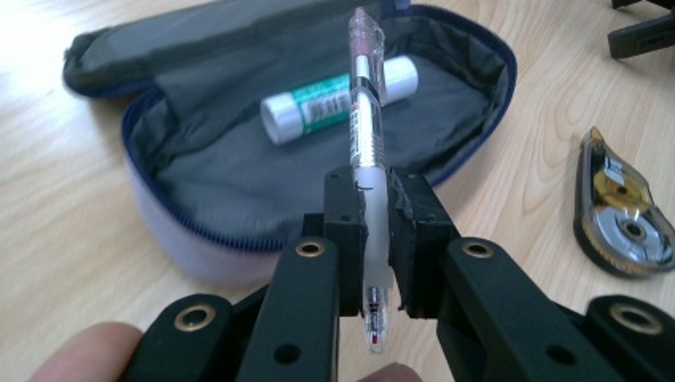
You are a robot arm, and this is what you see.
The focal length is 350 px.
Prompt: need distance the spot at (172, 93) to the spot at (284, 171)
I need it in millimeters. Leave out the unit.
Response: 69

Prompt: Let me know the depth of the case at (239, 167). I need it in millimeters. Leave out the unit.
Response: 186

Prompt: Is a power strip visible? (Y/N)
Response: N

Prompt: As seen in the photo, which lies farther from the camera: the pen or the spot at (535, 360)?
Response: pen

